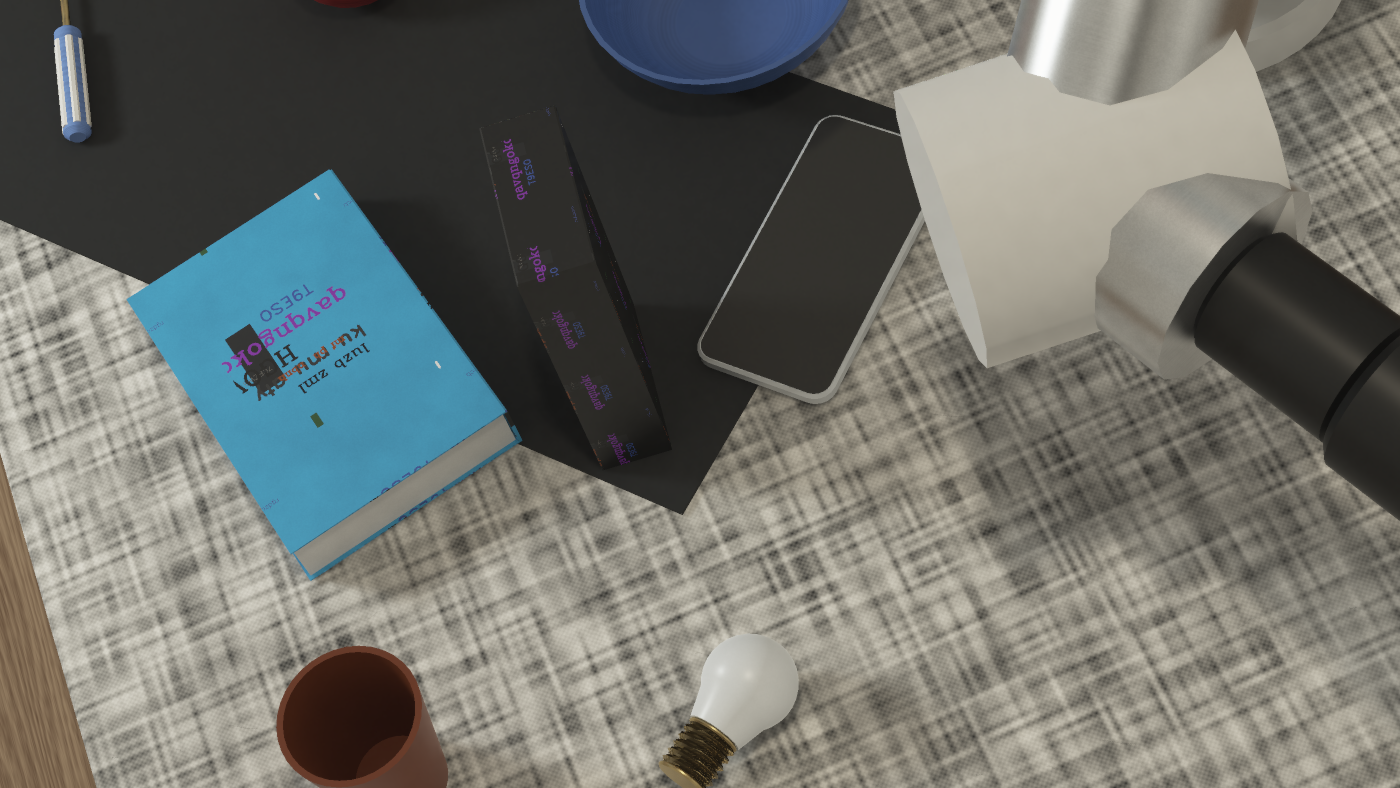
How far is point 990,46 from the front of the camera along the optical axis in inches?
52.66

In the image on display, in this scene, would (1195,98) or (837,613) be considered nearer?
(1195,98)

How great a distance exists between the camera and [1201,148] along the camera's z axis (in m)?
0.926

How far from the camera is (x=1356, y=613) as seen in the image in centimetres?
115.9

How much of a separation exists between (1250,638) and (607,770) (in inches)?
11.57

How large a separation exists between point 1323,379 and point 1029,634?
303 millimetres

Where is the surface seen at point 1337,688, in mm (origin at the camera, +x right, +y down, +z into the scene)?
(279, 129, 1144)

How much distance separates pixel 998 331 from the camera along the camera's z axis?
94.9 centimetres

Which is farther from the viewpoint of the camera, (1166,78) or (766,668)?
(766,668)

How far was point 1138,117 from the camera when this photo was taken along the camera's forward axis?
0.928 metres

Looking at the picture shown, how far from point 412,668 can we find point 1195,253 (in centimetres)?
47.3

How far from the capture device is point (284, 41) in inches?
55.83

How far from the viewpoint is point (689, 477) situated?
1.248 meters

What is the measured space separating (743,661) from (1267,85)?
0.403 meters

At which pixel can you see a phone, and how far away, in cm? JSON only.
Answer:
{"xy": [818, 264], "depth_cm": 128.1}

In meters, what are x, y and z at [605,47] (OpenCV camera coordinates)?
(-0.048, -0.174, 1.317)

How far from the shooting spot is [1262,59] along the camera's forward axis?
1290 mm

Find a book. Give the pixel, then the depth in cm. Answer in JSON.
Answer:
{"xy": [323, 373], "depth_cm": 127.5}

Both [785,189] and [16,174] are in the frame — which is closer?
[785,189]
